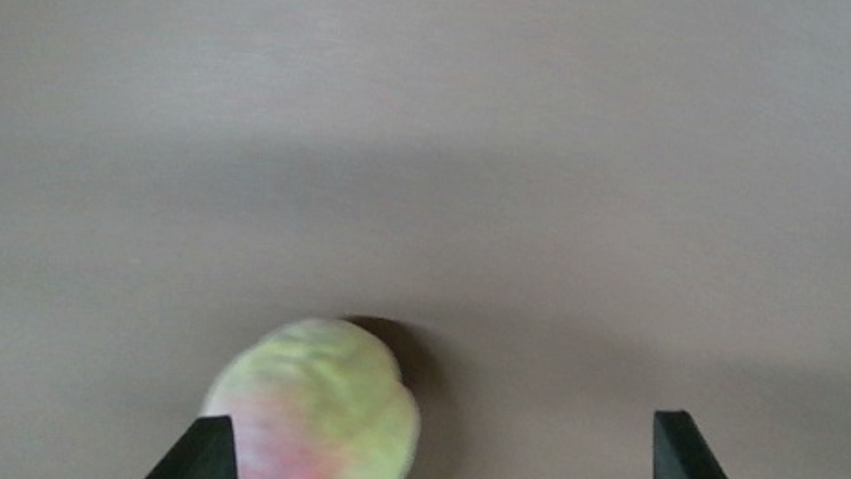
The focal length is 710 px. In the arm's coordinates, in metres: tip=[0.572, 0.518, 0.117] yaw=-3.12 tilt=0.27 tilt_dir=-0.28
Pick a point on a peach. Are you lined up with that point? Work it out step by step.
Peach: at (315, 430)
Going straight down, the gripper lands at: (536, 311)
Offset right in the image ≈ -0.065 m
Offset up in the image ≈ -0.030 m
Image right, in the arm's axes = (cos(yaw), sin(yaw)) = (cos(-3.12), sin(-3.12)) = (-1.000, -0.022)
Image up, in the arm's axes = (-sin(yaw), cos(yaw)) = (0.022, -1.000)
Move = offset right × image right + offset up × image up = -0.065 × (-1.000, -0.022) + (-0.030) × (0.022, -1.000) = (0.064, 0.031) m
Goal = tip + move = (0.572, 0.518) + (0.064, 0.031) = (0.636, 0.549) m
Length of the move = √(0.064² + 0.031²) = 0.071 m
Lined up (within 0.02 m)? 0.071 ≥ 0.02, so no
